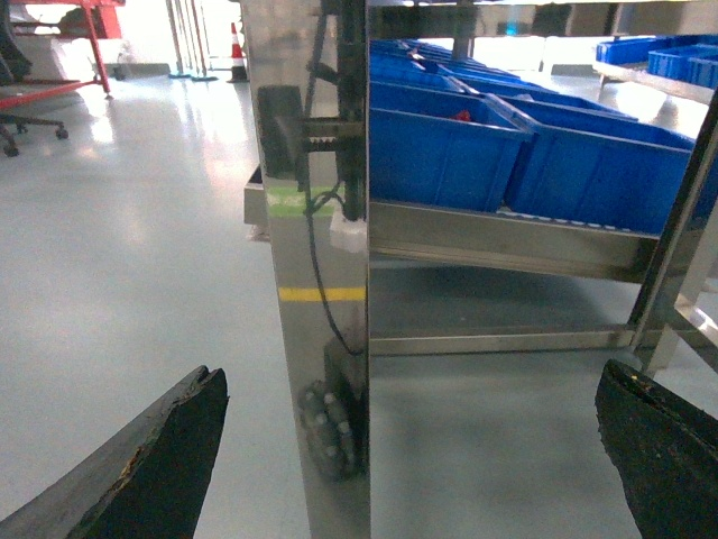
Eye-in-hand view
how much farther is pixel (439, 107) compared to pixel (687, 465)
No need to be exact.
101 cm
how much farther is pixel (548, 218) compared to pixel (44, 501)
No need to be exact.
83 cm
how much farther is pixel (503, 259) compared to pixel (113, 468)
No need to be exact.
81 cm
